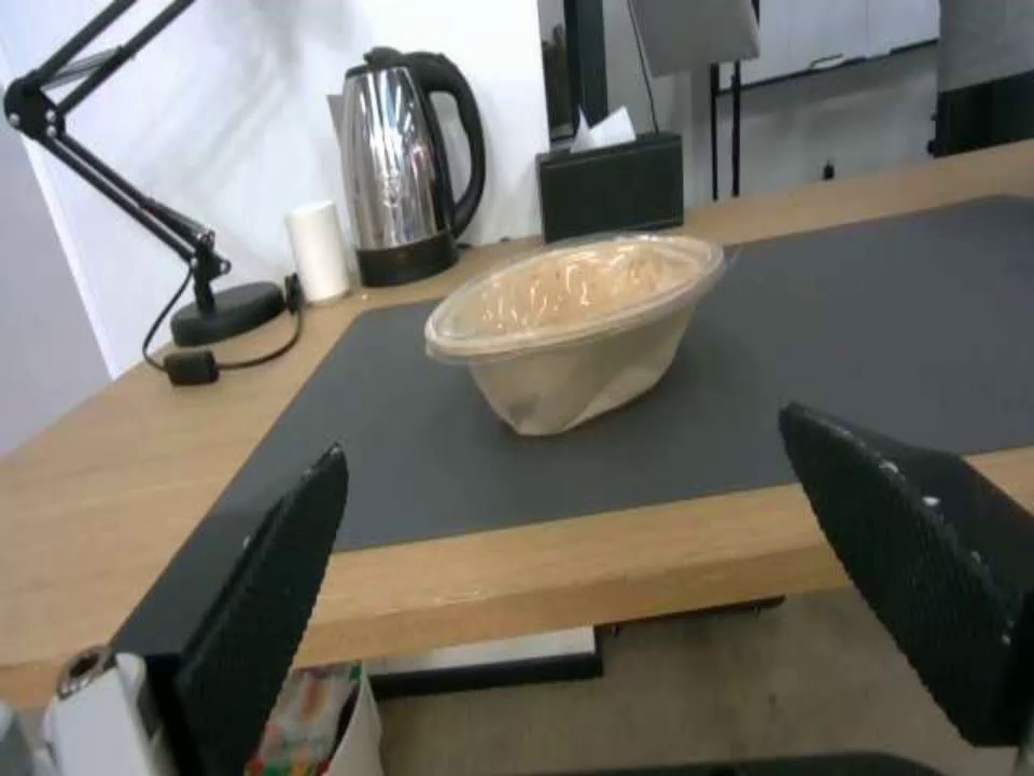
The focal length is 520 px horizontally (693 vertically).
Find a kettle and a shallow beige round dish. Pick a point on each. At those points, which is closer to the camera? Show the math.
Kettle: at (407, 219), depth: about 71.2 cm
Shallow beige round dish: at (572, 330), depth: about 28.0 cm
Compare the depths: 28.0 < 71.2
Closer: shallow beige round dish
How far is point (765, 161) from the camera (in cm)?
278.6
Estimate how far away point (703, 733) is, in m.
1.007
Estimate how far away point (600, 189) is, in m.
0.717
